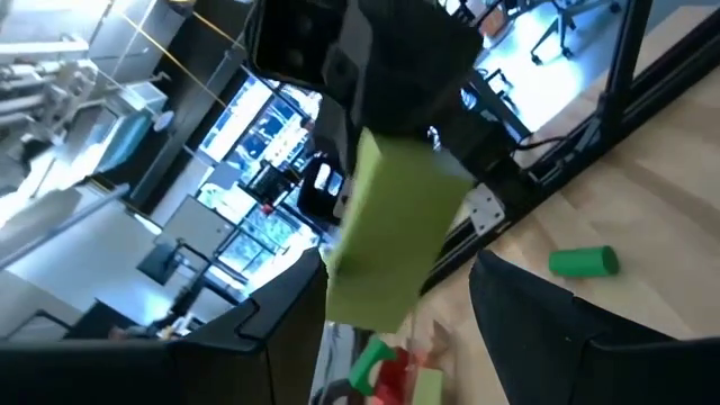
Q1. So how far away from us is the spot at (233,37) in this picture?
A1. around 4276 millimetres

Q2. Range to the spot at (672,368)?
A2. around 44 millimetres

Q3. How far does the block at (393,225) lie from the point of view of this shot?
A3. around 108 millimetres

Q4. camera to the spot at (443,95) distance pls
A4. around 140 millimetres

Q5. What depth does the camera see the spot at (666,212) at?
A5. around 365 millimetres

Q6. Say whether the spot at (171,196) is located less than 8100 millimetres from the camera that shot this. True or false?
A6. true

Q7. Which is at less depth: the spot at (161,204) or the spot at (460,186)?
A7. the spot at (460,186)

